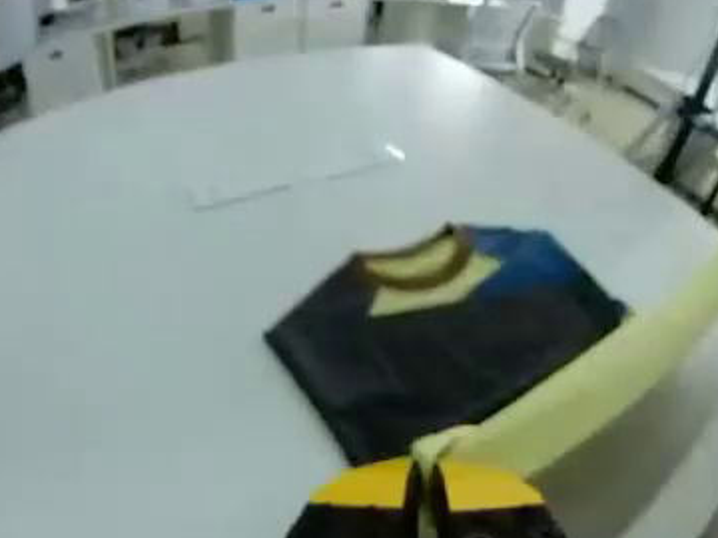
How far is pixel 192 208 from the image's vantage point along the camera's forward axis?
1.602 ft

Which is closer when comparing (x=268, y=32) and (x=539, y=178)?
(x=539, y=178)

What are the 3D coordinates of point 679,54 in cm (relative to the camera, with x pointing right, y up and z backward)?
(317.3, 229.3, -301.7)

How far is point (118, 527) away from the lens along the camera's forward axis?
22.5 centimetres

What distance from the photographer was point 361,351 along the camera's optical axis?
34.3cm

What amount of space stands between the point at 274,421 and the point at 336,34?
245.2cm

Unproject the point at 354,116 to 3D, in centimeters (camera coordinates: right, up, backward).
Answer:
(-1.4, 25.9, -69.2)

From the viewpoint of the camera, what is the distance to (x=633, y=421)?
0.29 m

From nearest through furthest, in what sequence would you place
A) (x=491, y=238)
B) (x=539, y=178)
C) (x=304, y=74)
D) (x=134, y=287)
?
(x=134, y=287), (x=491, y=238), (x=539, y=178), (x=304, y=74)

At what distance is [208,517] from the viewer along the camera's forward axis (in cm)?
24.2

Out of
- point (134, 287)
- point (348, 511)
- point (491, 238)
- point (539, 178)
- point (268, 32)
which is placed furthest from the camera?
point (268, 32)

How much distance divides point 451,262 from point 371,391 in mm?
176

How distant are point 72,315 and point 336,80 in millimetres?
690

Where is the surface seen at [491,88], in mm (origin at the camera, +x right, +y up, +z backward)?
(294, 422, -886)

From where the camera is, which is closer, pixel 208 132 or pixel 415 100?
pixel 208 132

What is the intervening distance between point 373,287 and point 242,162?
11.79 inches

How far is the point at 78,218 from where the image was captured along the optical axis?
47.3 centimetres

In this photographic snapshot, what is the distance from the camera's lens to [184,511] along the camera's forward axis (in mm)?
243

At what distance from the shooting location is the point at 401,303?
385 millimetres

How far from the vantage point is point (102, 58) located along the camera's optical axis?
1.88 m

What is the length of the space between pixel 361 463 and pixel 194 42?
468.7 cm

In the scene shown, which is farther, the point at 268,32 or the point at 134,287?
the point at 268,32

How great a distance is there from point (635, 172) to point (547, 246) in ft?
1.24
